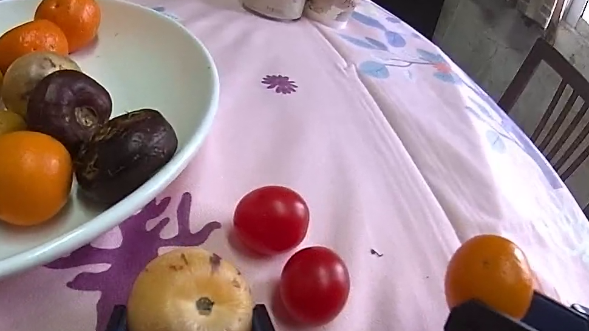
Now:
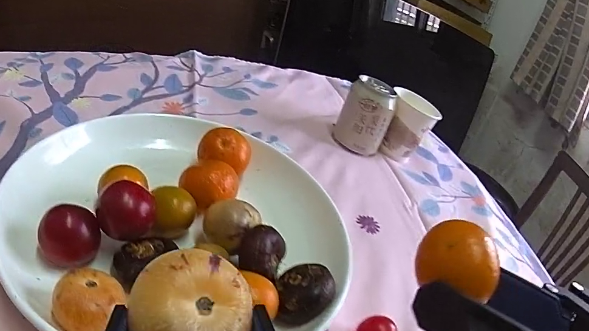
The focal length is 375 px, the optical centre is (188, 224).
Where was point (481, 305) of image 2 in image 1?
on the gripper
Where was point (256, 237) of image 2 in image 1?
[47, 87]
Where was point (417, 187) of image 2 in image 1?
[356, 50]
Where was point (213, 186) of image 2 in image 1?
[24, 49]
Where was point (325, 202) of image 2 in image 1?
[195, 51]
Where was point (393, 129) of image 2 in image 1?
out of view
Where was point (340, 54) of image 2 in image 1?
out of view
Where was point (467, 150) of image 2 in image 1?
hidden
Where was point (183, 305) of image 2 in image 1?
moved
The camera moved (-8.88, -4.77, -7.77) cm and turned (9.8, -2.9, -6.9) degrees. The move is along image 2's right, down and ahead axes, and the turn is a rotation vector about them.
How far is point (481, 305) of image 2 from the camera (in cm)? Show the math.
Same point in image 1: it moves with the camera, so can't triangulate
Estimated depth: about 8.9 cm
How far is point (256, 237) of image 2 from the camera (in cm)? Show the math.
Same point in image 1: (47, 87)
Lens distortion: too large to triangulate
Estimated depth: about 23.1 cm
